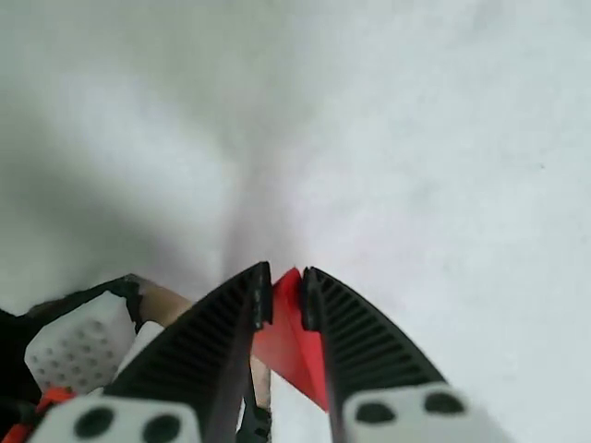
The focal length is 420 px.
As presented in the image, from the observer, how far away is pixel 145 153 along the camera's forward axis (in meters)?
0.16

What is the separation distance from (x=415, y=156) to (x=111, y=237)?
13.0 cm

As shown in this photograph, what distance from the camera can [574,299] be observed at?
0.17 metres

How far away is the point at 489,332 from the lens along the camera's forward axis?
0.620 ft

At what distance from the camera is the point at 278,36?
0.436 ft

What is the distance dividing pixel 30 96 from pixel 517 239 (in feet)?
0.62

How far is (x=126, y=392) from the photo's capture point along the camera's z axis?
0.08m

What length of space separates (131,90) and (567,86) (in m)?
0.15

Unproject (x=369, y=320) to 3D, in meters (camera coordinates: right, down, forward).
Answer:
(0.020, 0.026, 0.104)

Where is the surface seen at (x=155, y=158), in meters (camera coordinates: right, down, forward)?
(-0.051, -0.022, 0.160)

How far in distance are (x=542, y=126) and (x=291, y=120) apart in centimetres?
8.5

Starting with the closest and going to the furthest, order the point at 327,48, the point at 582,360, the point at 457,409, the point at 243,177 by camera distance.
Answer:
the point at 457,409, the point at 327,48, the point at 243,177, the point at 582,360

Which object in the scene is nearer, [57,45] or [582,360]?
[57,45]

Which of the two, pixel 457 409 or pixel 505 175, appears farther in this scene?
pixel 505 175

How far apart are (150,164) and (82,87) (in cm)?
3.5

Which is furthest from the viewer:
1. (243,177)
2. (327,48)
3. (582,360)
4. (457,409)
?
(582,360)

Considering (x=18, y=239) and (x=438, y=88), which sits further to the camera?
(x=18, y=239)

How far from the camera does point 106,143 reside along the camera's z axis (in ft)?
0.52

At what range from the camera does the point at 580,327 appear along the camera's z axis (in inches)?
7.15

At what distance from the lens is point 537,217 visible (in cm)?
15.5

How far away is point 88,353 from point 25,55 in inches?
5.30

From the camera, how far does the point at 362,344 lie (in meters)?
0.10

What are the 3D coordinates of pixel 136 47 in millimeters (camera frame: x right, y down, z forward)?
(-51, -56, 140)
